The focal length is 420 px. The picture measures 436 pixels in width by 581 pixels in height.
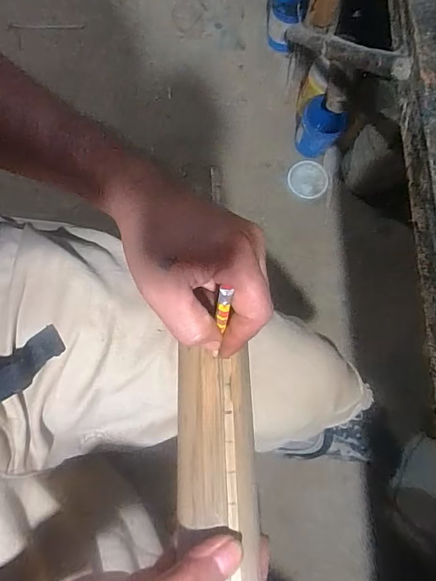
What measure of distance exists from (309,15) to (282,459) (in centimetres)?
83.8

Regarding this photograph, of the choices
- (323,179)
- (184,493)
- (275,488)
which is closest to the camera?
(184,493)

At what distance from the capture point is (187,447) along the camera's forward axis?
0.294m

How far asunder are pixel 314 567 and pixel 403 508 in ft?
0.665

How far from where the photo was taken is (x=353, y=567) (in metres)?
0.816

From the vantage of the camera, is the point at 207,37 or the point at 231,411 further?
the point at 207,37

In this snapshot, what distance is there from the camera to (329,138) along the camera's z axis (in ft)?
2.782

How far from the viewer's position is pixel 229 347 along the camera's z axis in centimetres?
27.0

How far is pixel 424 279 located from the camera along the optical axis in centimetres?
39.1

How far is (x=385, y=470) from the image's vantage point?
0.834 m

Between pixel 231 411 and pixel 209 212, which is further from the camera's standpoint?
pixel 231 411

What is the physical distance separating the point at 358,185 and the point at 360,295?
23.8cm

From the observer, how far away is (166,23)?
0.978 metres

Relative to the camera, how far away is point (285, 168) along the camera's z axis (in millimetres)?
908

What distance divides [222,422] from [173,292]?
0.099 meters

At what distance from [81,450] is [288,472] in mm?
489

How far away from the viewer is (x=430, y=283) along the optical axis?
0.385 metres

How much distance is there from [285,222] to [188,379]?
0.649m

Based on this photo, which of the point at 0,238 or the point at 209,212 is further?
the point at 0,238

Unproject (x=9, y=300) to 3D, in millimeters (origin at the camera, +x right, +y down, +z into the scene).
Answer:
(-168, 6, 337)

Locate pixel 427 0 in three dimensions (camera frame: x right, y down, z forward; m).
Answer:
(0.207, -0.287, 0.382)

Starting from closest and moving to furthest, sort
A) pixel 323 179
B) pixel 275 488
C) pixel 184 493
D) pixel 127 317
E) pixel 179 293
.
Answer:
pixel 179 293, pixel 184 493, pixel 127 317, pixel 275 488, pixel 323 179

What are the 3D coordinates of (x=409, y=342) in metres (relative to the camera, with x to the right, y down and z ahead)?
(0.375, 0.095, 0.849)
